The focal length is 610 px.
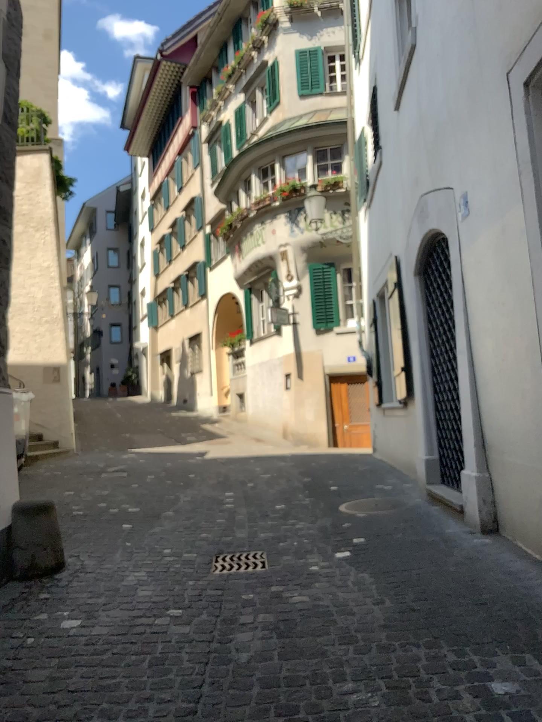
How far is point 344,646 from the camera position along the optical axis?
2.74 metres

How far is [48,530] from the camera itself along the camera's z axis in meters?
4.07

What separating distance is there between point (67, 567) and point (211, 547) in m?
1.01

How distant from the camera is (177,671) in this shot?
2.60m

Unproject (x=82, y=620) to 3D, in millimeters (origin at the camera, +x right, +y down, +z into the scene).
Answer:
(-991, 1364, 3174)

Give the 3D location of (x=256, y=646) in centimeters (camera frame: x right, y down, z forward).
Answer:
(-7, 132, 280)

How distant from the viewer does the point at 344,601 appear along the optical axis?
10.8ft

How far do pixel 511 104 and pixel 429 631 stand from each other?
9.34 feet

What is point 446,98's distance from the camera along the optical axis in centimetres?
471

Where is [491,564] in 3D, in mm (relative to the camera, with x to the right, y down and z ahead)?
(1325, 1242, 3684)

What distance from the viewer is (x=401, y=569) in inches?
146

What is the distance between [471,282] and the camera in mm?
4328

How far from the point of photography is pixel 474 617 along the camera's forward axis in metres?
2.92

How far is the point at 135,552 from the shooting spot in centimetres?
439

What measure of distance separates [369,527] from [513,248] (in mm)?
2438
